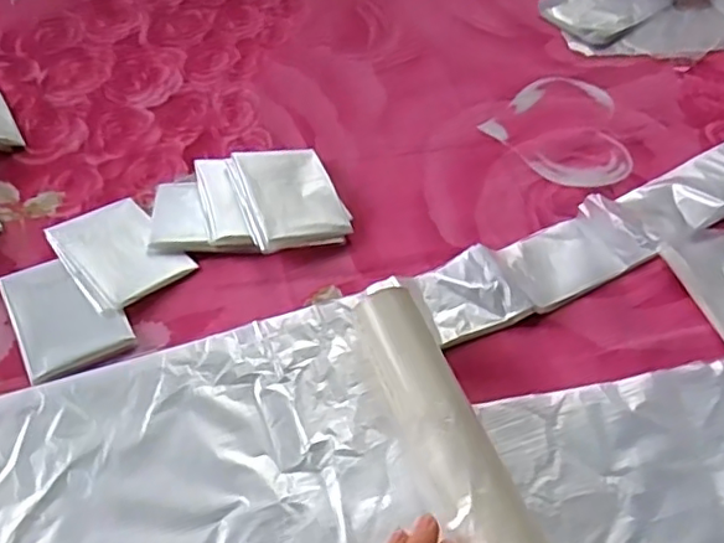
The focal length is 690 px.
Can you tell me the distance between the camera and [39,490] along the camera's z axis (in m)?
0.36

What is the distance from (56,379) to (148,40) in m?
0.34

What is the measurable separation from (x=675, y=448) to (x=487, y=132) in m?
0.27

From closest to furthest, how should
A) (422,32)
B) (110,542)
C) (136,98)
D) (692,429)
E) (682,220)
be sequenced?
(110,542)
(692,429)
(682,220)
(136,98)
(422,32)

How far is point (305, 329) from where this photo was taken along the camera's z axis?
0.42m

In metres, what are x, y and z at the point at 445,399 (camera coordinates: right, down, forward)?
(0.044, 0.067, 0.363)

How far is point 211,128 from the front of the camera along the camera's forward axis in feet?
1.77

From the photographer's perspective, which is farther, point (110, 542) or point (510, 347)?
point (510, 347)

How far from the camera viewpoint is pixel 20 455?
36.8 centimetres

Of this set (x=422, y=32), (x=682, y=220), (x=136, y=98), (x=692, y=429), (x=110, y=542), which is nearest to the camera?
(x=110, y=542)

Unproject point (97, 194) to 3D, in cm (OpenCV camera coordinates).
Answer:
(-19.1, -5.6, 49.2)

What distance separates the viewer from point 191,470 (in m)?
0.37

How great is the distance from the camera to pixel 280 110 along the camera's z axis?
553 millimetres

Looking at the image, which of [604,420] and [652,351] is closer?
[604,420]

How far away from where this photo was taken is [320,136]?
53.6 centimetres

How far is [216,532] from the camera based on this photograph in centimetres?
34.7

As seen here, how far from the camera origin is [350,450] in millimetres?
378

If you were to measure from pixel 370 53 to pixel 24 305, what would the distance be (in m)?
0.35

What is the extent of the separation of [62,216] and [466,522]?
1.112 feet

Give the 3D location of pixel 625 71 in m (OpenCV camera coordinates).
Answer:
(0.225, -0.171, 0.597)

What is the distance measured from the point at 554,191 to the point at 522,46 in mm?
172

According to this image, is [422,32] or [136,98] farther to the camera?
[422,32]

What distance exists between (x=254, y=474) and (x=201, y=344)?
89mm
